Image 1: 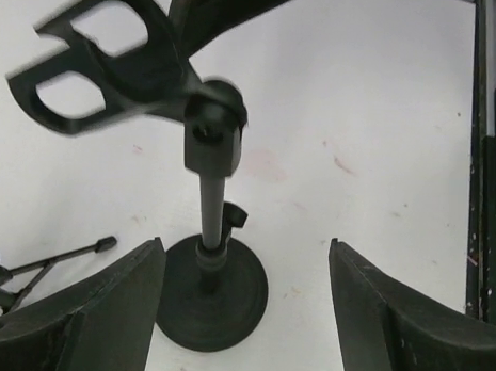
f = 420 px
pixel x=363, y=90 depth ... 54.2 cm
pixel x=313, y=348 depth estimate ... 39.6 cm
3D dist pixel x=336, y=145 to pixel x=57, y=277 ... 33.6 cm
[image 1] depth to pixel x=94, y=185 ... 45.4 cm
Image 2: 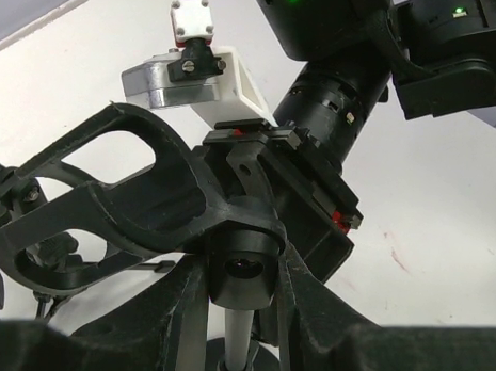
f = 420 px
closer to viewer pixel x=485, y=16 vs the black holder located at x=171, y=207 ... The black holder located at x=171, y=207
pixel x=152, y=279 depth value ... 41.4 cm
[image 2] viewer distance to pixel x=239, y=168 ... 21.9 cm
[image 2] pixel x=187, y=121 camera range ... 53.4 cm
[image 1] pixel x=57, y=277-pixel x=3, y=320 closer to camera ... Pixel x=3, y=320
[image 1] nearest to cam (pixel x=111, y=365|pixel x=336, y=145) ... Pixel x=111, y=365
